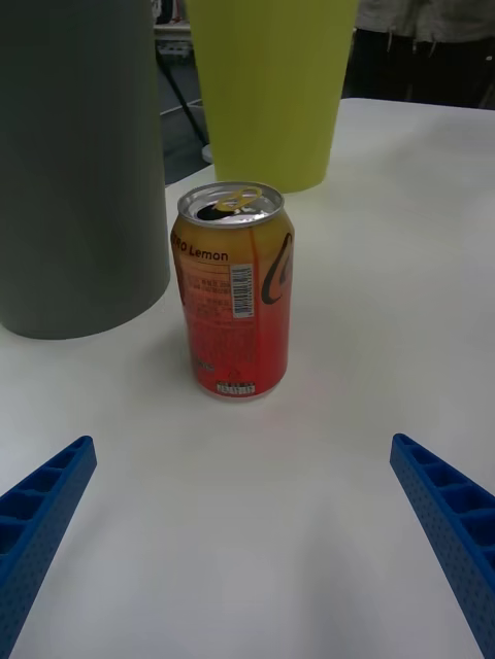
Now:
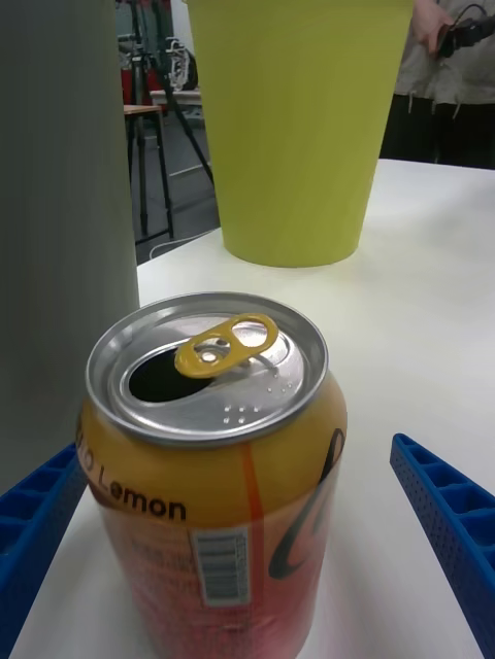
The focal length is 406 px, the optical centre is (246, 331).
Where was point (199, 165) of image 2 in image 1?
[179, 106]
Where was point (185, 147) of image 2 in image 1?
[165, 87]
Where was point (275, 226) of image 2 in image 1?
[258, 157]
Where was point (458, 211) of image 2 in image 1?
[415, 146]
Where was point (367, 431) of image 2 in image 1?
[320, 292]
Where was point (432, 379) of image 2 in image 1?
[369, 263]
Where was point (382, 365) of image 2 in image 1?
[335, 255]
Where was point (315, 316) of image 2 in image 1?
hidden
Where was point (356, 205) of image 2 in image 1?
[323, 139]
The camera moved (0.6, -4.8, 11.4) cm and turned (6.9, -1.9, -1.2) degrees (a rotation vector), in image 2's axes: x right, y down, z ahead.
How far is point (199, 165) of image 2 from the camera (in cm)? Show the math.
In image 1: (179, 106)
Lens distortion: small
With the camera's turn undone = (179, 106) rotated by (-6.9, 1.9, 1.2) degrees = (200, 166)
Disparity in x = 200 - 199 = 1 px, too small to triangulate
Estimated depth ≈ 354.3 cm
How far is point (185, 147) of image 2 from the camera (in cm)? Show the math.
In image 1: (165, 87)
Lens distortion: small
With the camera's turn undone = (165, 87) rotated by (-6.9, 1.9, 1.2) degrees = (188, 149)
Disparity in x = 188 - 185 = 3 px, too small to triangulate
Estimated depth ≈ 371.2 cm
